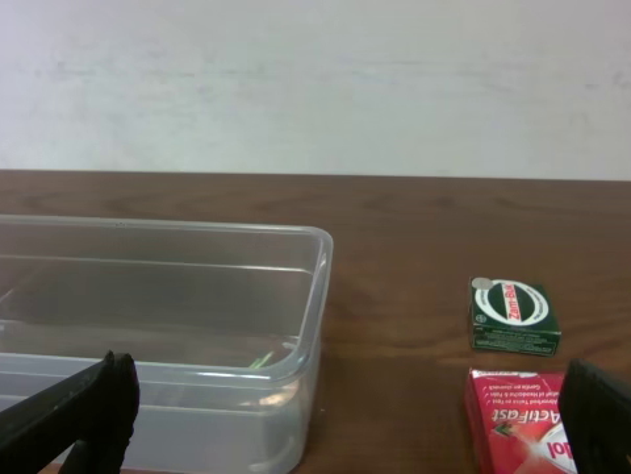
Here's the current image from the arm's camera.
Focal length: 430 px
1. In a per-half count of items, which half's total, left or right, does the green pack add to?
right
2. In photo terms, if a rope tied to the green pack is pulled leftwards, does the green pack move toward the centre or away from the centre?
toward the centre
